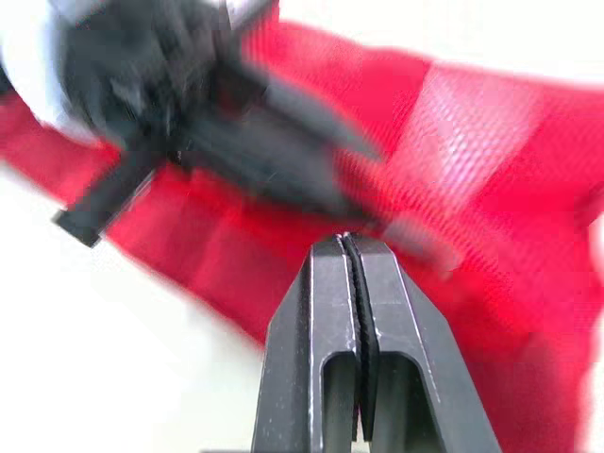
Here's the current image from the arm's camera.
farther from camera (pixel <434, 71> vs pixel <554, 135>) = pixel <434, 71>
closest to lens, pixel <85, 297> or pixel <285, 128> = pixel <285, 128>
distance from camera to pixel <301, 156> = 0.108 m
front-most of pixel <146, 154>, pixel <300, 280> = pixel <300, 280>
